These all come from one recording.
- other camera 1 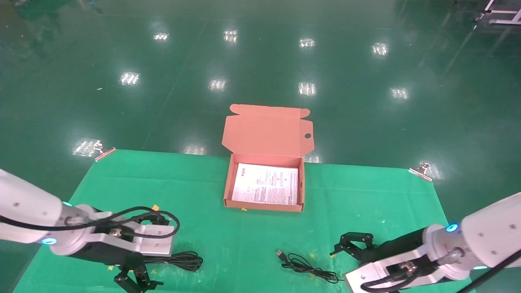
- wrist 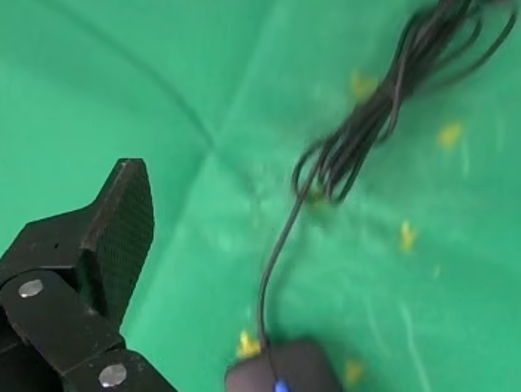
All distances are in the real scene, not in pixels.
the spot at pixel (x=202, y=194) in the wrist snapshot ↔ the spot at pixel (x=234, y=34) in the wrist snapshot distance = 76 millimetres
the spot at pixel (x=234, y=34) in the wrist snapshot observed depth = 292 millimetres
